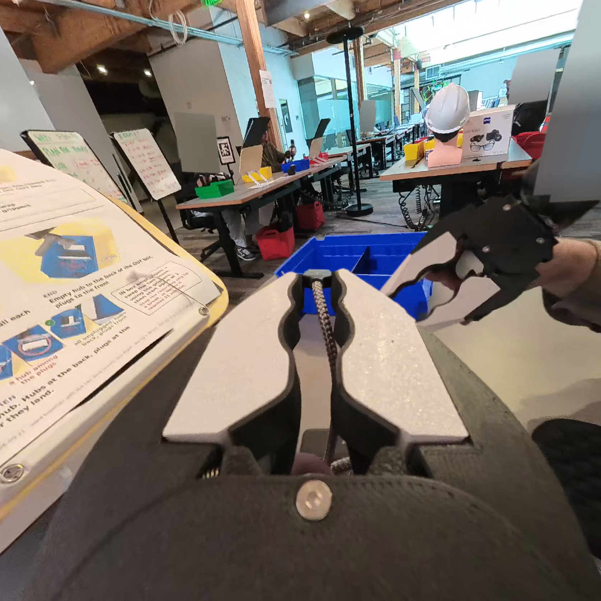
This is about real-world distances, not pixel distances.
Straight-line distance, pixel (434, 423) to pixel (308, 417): 0.359 meters.
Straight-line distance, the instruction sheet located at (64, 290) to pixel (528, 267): 0.432 meters.
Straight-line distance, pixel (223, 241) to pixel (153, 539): 2.771 meters.
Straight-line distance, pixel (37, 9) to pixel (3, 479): 7.414 meters.
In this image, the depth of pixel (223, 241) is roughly 2.673 meters.
